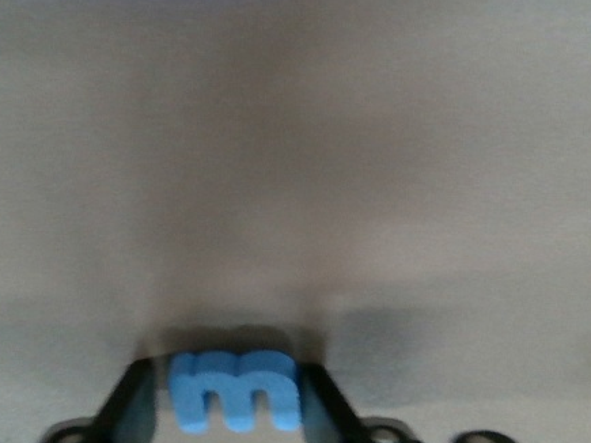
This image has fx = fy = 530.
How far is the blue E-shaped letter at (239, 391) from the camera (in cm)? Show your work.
Actual size: about 3.4 cm
Opposite edges: (170, 393), (299, 390)
Apparent size = sqrt((299 - 170)^2 + (393 - 390)^2) = 129 px
Distance from the camera = focal length * actual size / apparent size = 530 * 3.4 / 129 = 14.0 cm
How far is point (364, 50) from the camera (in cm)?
10.6
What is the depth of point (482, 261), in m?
0.126
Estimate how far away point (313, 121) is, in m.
0.113
